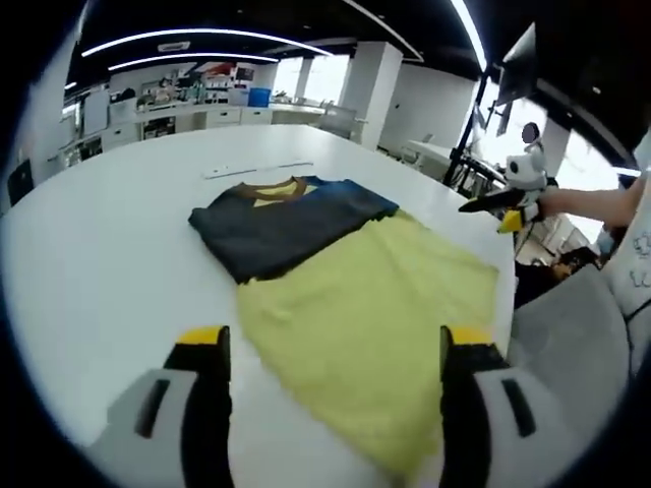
Input: What's the z-distance of the thin strip seen at (x=254, y=168) from the camera? Tell me briefly.
Output: 45.3 centimetres or so.
Input: Work out how far the collar seen at (x=269, y=188) is from the camera's viewpoint. Tell me briefly.
Output: Roughly 37.4 centimetres.
Input: How do the garment seen at (x=346, y=280) and pixel (x=236, y=293) compare, which is closer to the camera? Tell me briefly.
Output: I'd say pixel (x=236, y=293).
Input: I'd like the distance from the camera to pixel (x=445, y=384). Tell me briefly.
Output: Close to 7.1 centimetres.
